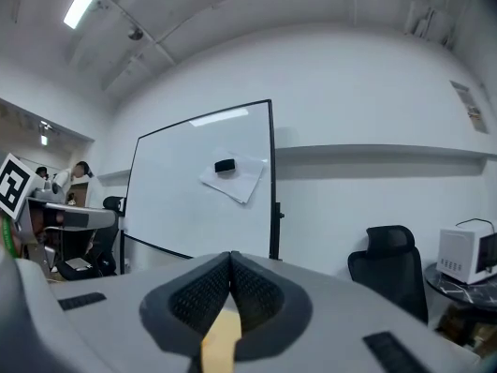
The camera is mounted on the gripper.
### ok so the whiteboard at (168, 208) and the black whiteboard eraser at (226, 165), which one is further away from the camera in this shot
The farther one is the whiteboard.

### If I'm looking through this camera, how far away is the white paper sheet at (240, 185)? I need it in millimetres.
It's about 670 millimeters away.

